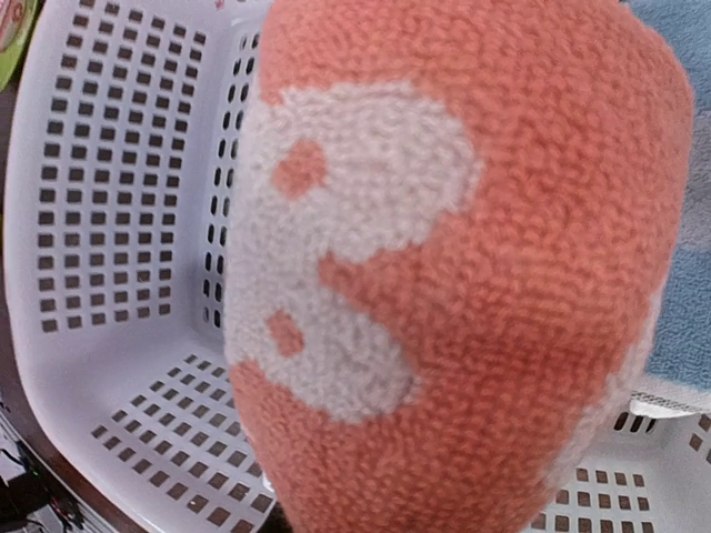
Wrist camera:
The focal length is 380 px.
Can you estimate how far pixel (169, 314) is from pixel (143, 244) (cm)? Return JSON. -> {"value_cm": 4.5}
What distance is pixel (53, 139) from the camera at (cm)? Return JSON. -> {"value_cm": 12.2}
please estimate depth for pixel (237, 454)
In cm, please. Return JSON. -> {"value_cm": 14.1}
